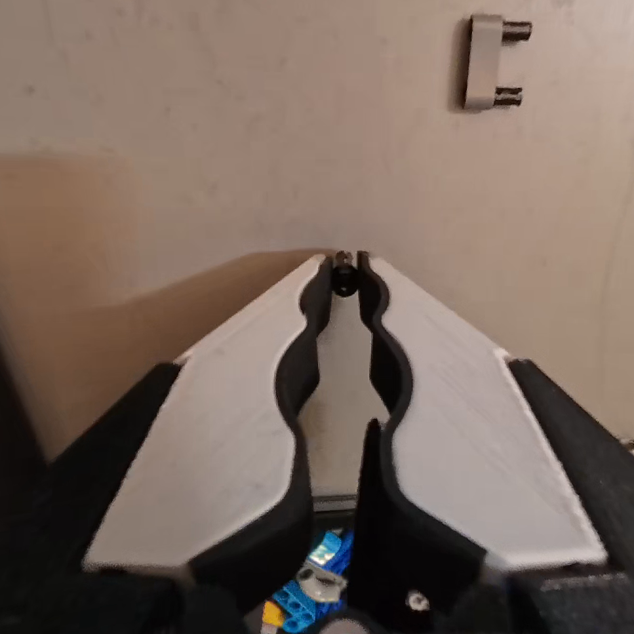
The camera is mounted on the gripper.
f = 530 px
From the viewpoint of this photo, the spot at <513, 79> is 14.4 centimetres away.
The spot at <281, 463> has a depth from the camera of 7.7 centimetres.
The distance from the camera to the spot at <438, 22> comes out to 14.1 centimetres.
Of the spot at <629, 362> and the spot at <619, 158>, the more distant from the viewpoint is the spot at <629, 362>.
The z-distance from the camera to the spot at <322, 187> is 16.1 centimetres.
The distance from the camera to the spot at <218, 185> comes out to 16.3 centimetres.
